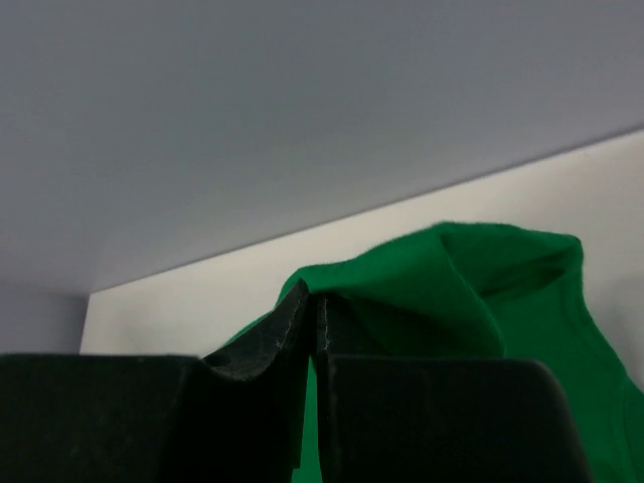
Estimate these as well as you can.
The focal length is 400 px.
Operator: Between the point at 322,243 and the point at 162,164, which is nearer the lens?
(A) the point at 322,243
(B) the point at 162,164
Robot: B
Operator: How far from the camera would you say the point at 264,45 is?
(A) 0.20 m
(B) 0.32 m
Robot: A
Operator: Say whether the point at 168,258 is located less than 0.2 m from the camera that shot this.
(A) No
(B) Yes
Robot: A
Operator: Is the distance from the camera to the point at 434,89 greater than the distance to the point at 230,180?
(A) No
(B) Yes
Robot: A
